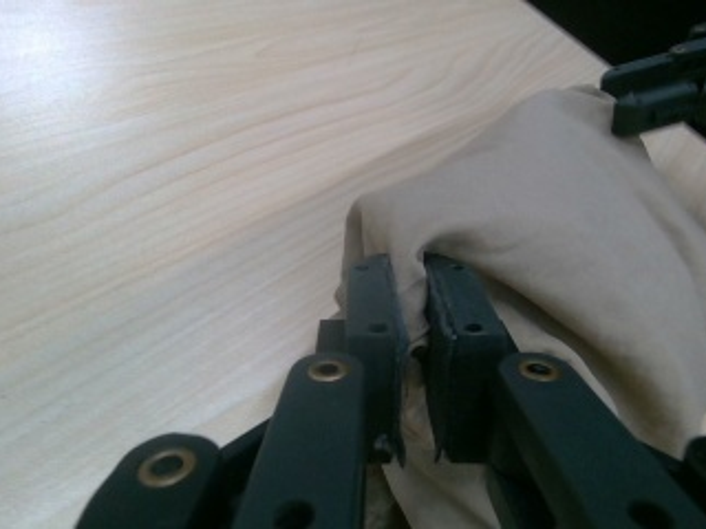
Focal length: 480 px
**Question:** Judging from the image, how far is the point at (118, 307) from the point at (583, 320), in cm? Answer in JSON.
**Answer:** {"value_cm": 15.2}

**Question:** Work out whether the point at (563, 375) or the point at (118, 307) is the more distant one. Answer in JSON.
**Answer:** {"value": "point at (118, 307)"}

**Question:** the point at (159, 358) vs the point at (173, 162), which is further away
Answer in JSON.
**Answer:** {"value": "point at (173, 162)"}

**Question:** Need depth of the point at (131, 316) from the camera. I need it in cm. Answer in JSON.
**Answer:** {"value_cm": 17.3}

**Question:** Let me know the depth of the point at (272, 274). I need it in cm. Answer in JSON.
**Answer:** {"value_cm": 20.5}

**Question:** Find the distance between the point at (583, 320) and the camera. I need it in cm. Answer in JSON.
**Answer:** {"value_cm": 11.3}

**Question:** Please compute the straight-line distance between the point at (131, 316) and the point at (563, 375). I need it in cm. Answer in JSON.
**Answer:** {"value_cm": 15.2}

